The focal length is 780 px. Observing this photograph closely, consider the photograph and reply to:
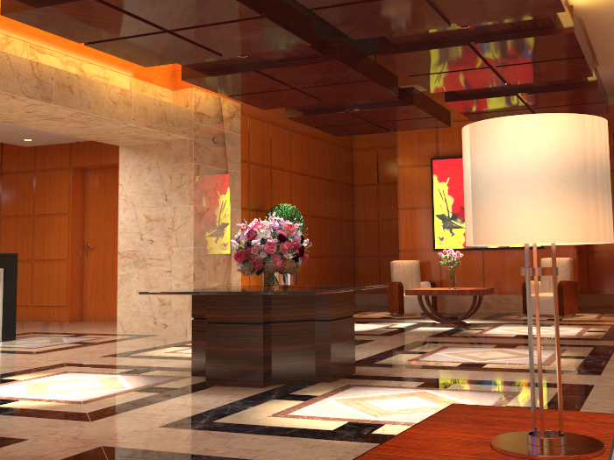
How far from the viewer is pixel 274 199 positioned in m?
14.0

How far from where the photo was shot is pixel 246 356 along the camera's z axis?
618cm

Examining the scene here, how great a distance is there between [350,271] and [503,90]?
23.3 feet

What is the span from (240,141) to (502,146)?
35.5ft

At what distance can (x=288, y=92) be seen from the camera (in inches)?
416

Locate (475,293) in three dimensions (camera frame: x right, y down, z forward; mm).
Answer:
(2391, 893, 10965)

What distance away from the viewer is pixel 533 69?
368 inches

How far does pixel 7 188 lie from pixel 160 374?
8674 millimetres

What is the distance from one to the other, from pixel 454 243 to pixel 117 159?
6.16 meters

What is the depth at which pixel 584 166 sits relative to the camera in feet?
5.37

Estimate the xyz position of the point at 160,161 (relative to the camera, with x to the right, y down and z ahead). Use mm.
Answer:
(-2112, -996, 11356)

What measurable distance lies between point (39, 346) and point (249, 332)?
4.57 m

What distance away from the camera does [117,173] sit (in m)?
13.8

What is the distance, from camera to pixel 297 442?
13.9 ft

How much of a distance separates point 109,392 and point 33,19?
11.8 feet

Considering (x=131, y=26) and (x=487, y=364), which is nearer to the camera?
(x=487, y=364)

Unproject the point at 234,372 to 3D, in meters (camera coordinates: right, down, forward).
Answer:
(-0.56, 1.12, 6.22)

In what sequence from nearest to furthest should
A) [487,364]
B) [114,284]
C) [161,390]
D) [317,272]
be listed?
[161,390] < [487,364] < [114,284] < [317,272]

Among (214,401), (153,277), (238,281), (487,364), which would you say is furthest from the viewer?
(238,281)

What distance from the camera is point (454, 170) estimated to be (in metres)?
14.2

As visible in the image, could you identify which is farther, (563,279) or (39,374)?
(563,279)

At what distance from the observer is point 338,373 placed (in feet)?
21.1

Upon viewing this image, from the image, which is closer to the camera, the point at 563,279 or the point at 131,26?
the point at 131,26
